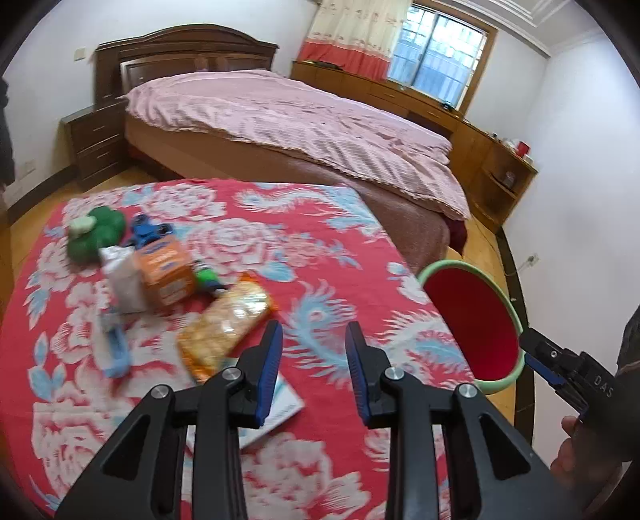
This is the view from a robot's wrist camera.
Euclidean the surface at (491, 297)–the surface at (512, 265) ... 1.587 m
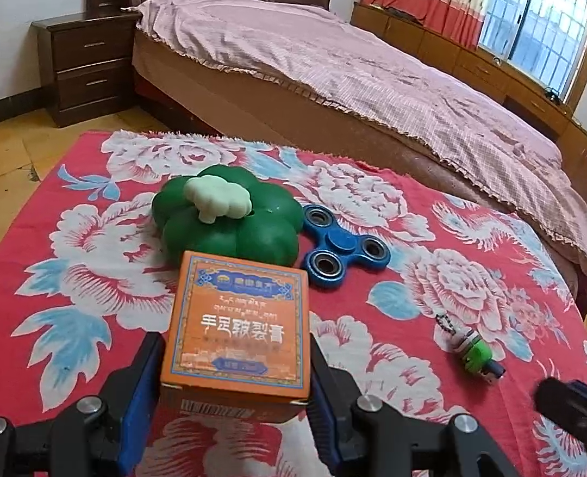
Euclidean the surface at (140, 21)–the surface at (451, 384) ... 1.641 m
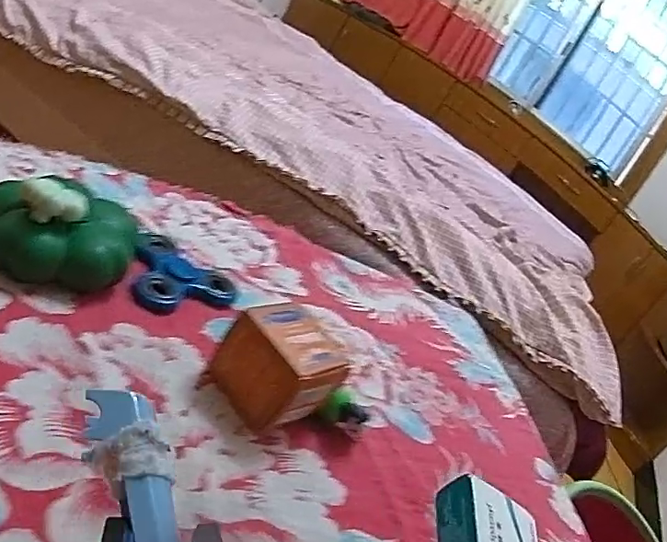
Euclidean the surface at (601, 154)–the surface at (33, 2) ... 3.315 m
